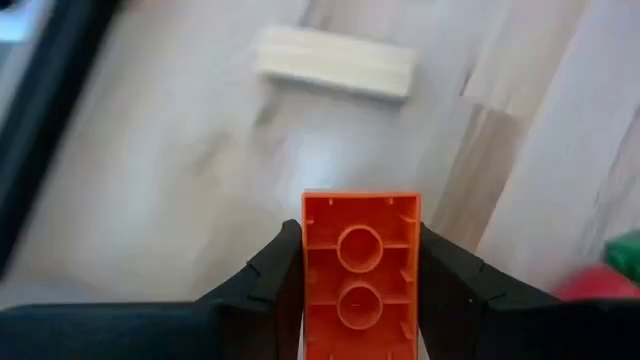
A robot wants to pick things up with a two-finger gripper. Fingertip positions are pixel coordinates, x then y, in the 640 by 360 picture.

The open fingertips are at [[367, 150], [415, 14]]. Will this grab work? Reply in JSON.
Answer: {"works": true}

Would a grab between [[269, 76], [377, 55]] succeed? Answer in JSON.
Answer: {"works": false, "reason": "too_narrow"}

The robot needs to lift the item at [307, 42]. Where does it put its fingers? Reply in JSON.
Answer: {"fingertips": [[325, 112], [343, 24]]}

